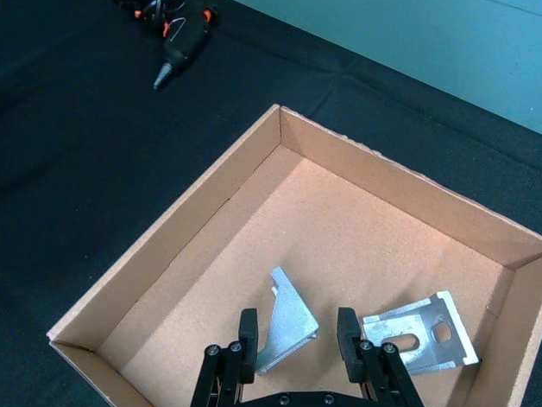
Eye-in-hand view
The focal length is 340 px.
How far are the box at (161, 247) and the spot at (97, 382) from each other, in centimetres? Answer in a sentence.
Measured point to point, the box at (161, 247) and the spot at (97, 382) are 7.7 centimeters apart.
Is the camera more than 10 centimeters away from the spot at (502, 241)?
yes
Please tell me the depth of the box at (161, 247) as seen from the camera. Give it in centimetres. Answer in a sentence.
From the look of it, the box at (161, 247) is 21.0 centimeters from the camera.
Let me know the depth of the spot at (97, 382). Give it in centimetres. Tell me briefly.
The camera depth at the spot at (97, 382) is 16.7 centimeters.
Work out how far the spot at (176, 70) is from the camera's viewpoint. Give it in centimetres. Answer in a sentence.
The estimated depth of the spot at (176, 70) from the camera is 31.4 centimeters.
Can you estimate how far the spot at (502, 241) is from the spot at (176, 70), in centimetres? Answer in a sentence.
Going straight from the spot at (176, 70) to the spot at (502, 241) covers 29.3 centimeters.
